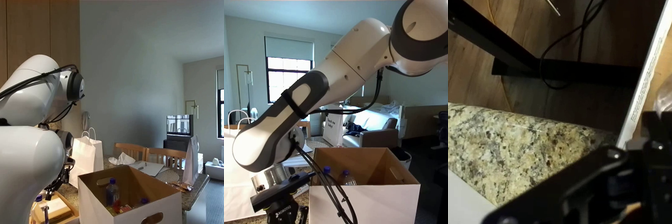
**Find the depth of pixel (509, 86).**
Approximately 138 centimeters.

**Pixel (521, 65) is how far from the camera?**
Approximately 112 centimeters.

**How much more remote from the camera is pixel (527, 108) than pixel (501, 192)?**
Approximately 97 centimeters.

**How far into the scene is pixel (455, 157), counting from the camera?**
Approximately 39 centimeters.

